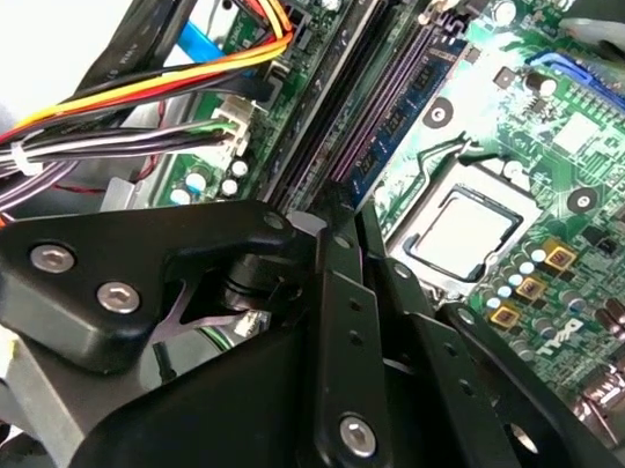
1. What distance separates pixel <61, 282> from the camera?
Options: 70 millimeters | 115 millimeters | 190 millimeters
70 millimeters
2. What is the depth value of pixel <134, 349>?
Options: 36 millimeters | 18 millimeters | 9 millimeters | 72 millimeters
72 millimeters
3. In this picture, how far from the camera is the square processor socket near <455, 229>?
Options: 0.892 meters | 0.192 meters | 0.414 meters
0.192 meters
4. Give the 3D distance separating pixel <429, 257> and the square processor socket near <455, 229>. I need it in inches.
0.6 inches
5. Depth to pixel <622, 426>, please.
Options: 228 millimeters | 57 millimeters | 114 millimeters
228 millimeters
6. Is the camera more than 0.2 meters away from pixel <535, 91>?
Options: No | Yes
No
